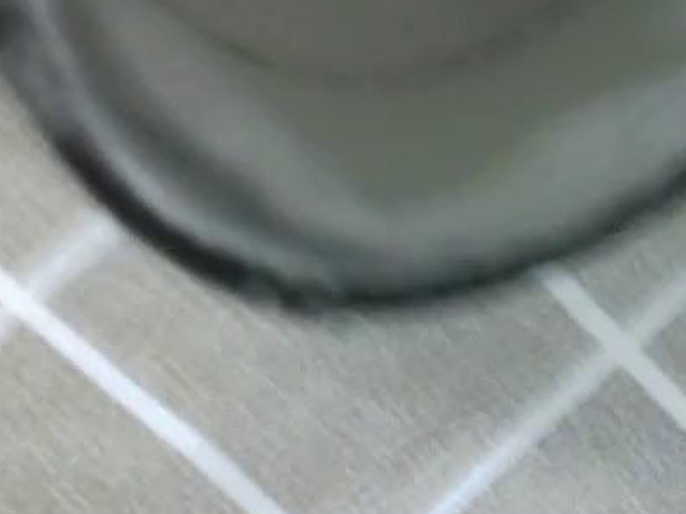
Input: Need depth of the spot at pixel column 277, row 478 from the camera. A rough figure will do.
Output: The camera is separated from the spot at pixel column 277, row 478 by 17 centimeters.
Input: Estimate the real-world distance between the spot at pixel column 361, row 413 and the spot at pixel column 590, row 330. A rough figure will do.
Output: The distance from the spot at pixel column 361, row 413 to the spot at pixel column 590, row 330 is 3 centimeters.
Input: Quick one: depth of the spot at pixel column 361, row 413? A rough figure will do.
Output: The estimated depth of the spot at pixel column 361, row 413 from the camera is 17 centimeters.
Input: i need the depth for the spot at pixel column 348, row 6
A rough figure will do.
Output: The camera is separated from the spot at pixel column 348, row 6 by 15 centimeters.
Input: In this photo, does the spot at pixel column 327, row 98 lie less than 37 centimeters from the point the shot was taken from?
Output: yes
Input: Guess how far the spot at pixel column 0, row 344 is from the lens. A rough figure will do.
Output: The camera is separated from the spot at pixel column 0, row 344 by 16 centimeters.
Input: Where along the depth axis is the spot at pixel column 590, row 330, counting from the camera? A rough figure will do.
Output: From the lens, the spot at pixel column 590, row 330 is about 17 centimeters away.
Input: Kindly provide the distance between the spot at pixel column 676, row 310 and the spot at pixel column 327, row 98. A rough figure will do.
Output: As the crow flies, the spot at pixel column 676, row 310 to the spot at pixel column 327, row 98 is 5 centimeters.
